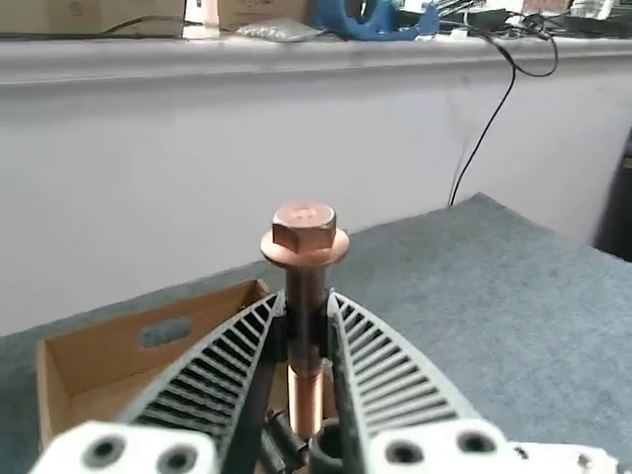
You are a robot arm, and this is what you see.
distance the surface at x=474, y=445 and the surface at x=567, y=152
90.9 cm
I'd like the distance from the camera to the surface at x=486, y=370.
42.6 cm
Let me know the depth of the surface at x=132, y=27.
38.3 cm
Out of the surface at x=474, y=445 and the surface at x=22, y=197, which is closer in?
the surface at x=474, y=445
